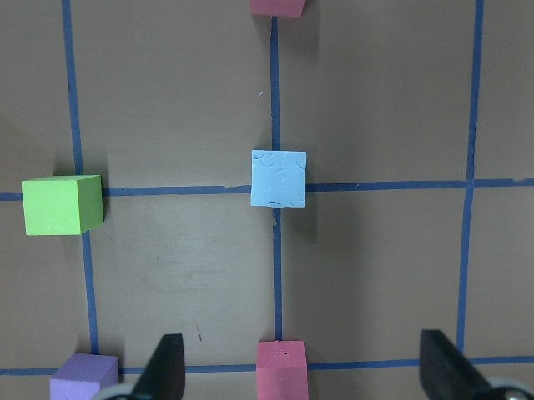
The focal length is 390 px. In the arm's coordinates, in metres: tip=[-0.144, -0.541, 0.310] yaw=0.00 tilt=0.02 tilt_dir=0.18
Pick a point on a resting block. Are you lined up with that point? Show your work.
Resting block: at (62, 204)
Where the gripper would land: (276, 218)
Gap right in the image ≈ -0.235 m
Gap up in the image ≈ 0.030 m
Image right, in the arm's axes = (cos(yaw), sin(yaw)) = (cos(0.00), sin(0.00)) = (1.000, 0.000)
Image up, in the arm's axes = (-sin(yaw), cos(yaw)) = (0.000, 1.000)
Move = gap right × image right + gap up × image up = -0.235 × (1.000, 0.000) + 0.030 × (0.000, 1.000) = (-0.235, 0.030) m
Target = tip + move = (-0.144, -0.541) + (-0.235, 0.030) = (-0.379, -0.511) m
Length of the move = √((-0.235)² + 0.030²) = 0.237 m
Lined up (within 0.02 m)? 0.237 ≥ 0.02, so no
